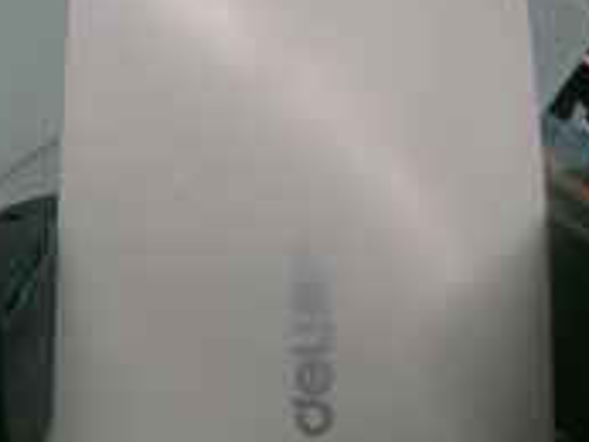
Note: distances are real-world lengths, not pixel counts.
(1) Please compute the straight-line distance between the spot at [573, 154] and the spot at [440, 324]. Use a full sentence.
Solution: Measured in 3D, the distance from the spot at [573, 154] to the spot at [440, 324] is 1130 mm.
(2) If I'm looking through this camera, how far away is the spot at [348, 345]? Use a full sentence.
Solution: The camera's distance to the spot at [348, 345] comes out to 88 mm.
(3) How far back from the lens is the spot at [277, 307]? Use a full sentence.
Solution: The range from the camera to the spot at [277, 307] is 88 mm.
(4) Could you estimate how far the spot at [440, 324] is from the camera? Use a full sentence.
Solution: The range from the camera to the spot at [440, 324] is 89 mm.
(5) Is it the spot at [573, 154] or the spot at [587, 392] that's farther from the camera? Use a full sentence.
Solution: Given the spot at [573, 154] and the spot at [587, 392], the farther one from the lens is the spot at [573, 154].
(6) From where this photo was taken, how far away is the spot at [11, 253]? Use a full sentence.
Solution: The range from the camera to the spot at [11, 253] is 81 mm.
